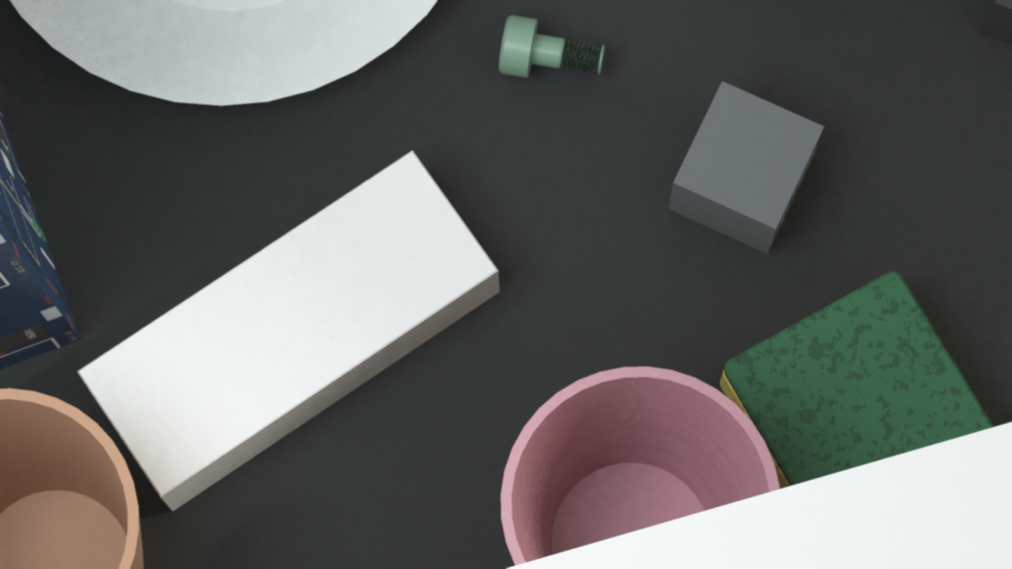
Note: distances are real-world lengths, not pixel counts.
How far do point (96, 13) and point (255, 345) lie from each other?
0.416ft

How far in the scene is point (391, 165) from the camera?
0.80 m

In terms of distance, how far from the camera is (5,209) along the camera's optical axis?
72.9cm

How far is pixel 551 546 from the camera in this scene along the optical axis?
79.1 cm

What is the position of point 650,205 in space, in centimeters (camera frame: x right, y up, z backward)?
(4.6, 2.5, -82.3)

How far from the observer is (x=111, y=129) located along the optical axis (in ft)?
2.73

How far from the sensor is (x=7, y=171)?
77.9 centimetres

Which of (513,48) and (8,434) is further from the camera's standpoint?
(513,48)

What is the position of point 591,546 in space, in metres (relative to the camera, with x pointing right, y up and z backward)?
(0.013, -0.038, -0.377)

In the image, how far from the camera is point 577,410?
74.3 centimetres

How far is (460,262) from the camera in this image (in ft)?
2.59

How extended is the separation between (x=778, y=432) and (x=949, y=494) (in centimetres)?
40.2

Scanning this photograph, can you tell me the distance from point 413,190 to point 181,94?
0.270 ft

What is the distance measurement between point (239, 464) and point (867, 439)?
0.19m

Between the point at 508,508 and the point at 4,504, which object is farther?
the point at 4,504

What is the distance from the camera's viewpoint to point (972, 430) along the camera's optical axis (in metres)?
0.78

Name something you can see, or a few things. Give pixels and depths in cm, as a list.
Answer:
- block (745, 167): 79.5 cm
